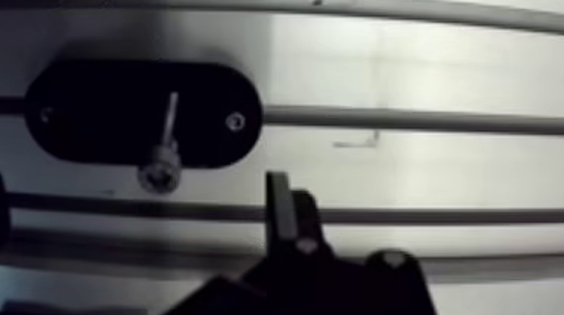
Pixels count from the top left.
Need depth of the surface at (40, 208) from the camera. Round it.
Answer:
The distance between the lens and the surface at (40, 208) is 27cm.
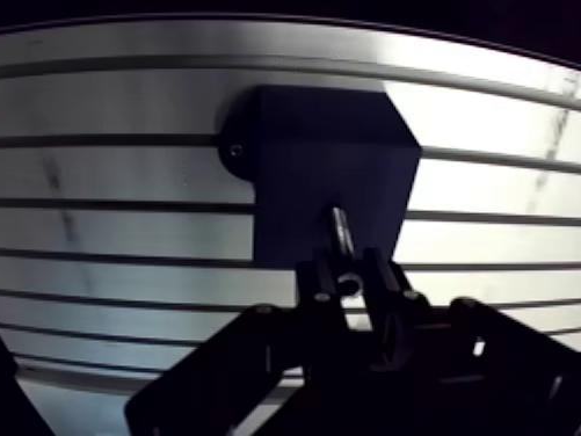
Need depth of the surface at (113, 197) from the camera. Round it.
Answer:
The distance between the lens and the surface at (113, 197) is 28cm.
